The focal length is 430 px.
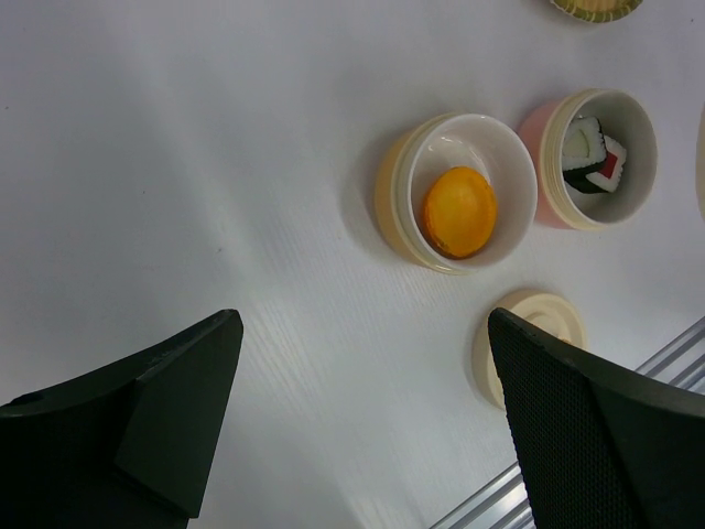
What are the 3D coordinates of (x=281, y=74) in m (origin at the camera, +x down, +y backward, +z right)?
(-0.131, -0.295, -0.053)

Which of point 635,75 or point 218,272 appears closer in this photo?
point 218,272

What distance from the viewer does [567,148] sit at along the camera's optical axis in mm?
341

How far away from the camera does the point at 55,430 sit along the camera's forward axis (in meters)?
0.063

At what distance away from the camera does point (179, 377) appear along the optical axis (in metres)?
0.102

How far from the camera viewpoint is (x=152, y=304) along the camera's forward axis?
280 millimetres

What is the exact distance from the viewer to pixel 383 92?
323 mm

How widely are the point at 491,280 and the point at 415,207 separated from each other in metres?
0.112

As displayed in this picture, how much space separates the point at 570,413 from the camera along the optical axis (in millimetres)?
90

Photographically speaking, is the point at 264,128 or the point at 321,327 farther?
the point at 321,327

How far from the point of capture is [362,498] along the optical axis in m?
0.353

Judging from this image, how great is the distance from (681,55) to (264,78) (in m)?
0.431

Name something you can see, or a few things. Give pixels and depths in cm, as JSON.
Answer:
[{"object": "cream bowl", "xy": [394, 198], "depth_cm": 29.1}]

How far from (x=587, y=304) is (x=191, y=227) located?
37.1 centimetres

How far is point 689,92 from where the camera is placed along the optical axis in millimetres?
447

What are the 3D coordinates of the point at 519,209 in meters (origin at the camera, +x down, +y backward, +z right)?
(-0.042, -0.322, 0.121)

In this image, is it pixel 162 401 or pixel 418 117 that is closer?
pixel 162 401

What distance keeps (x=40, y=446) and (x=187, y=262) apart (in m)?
0.237
